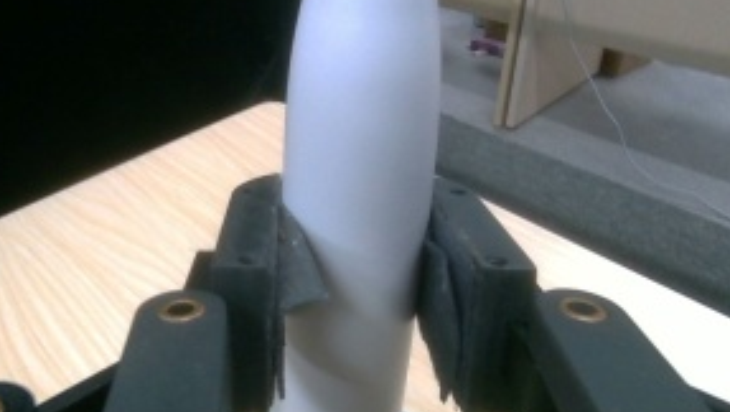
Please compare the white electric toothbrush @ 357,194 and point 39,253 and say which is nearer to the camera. the white electric toothbrush @ 357,194
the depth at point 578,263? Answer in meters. around 0.410 m
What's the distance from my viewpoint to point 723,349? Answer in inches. around 14.0 in
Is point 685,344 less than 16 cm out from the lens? no
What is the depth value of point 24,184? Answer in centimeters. around 67.7 cm
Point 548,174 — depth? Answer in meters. around 1.756 m
